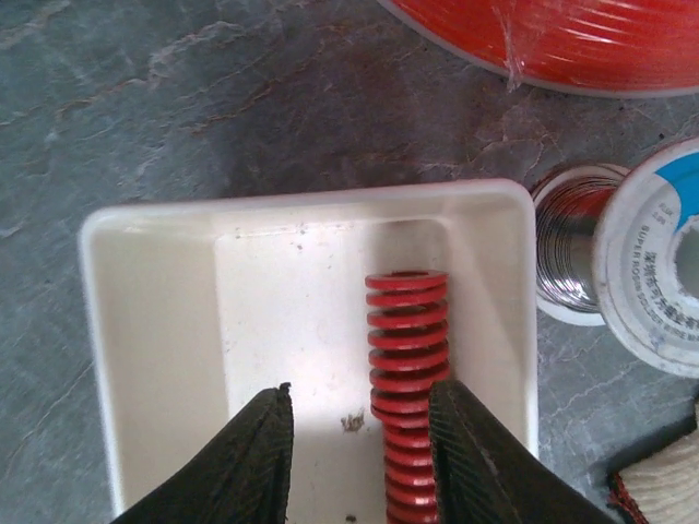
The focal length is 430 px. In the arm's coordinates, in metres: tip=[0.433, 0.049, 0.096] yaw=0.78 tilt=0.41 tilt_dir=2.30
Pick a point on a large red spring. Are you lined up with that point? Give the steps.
Large red spring: pixel (409, 359)
Spot straight below the gripper: (343, 329)
Error right in the image ≈ 0.023 m
Error up in the image ≈ -0.006 m
Image right, in the arm's axes = (cos(yaw), sin(yaw)) = (cos(0.78), sin(0.78)) = (0.711, 0.703)
Image up, in the arm's axes = (-sin(yaw), cos(yaw)) = (-0.703, 0.711)
Move = error right × image right + error up × image up = 0.023 × (0.711, 0.703) + (-0.006) × (-0.703, 0.711) = (0.021, 0.012) m
New position = tip + move = (0.433, 0.049) + (0.021, 0.012) = (0.454, 0.061) m
Distance to move = √(0.021² + 0.012²) = 0.024 m
Lined up (within 0.02 m)? 0.024 ≥ 0.02, so no
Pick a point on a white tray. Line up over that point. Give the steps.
White tray: pixel (222, 300)
Spot straight below the gripper: (343, 329)
Error right in the image ≈ -0.050 m
Error up in the image ≈ 0.012 m
Image right, in the arm's axes = (cos(yaw), sin(yaw)) = (cos(0.78), sin(0.78)) = (0.711, 0.703)
Image up, in the arm's axes = (-sin(yaw), cos(yaw)) = (-0.703, 0.711)
Move = error right × image right + error up × image up = -0.050 × (0.711, 0.703) + 0.012 × (-0.703, 0.711) = (-0.044, -0.027) m
New position = tip + move = (0.433, 0.049) + (-0.044, -0.027) = (0.389, 0.022) m
Distance to move = √((-0.044)² + (-0.027)²) = 0.052 m
Lined up already (within 0.02 m)? 0.052 ≥ 0.02, so no
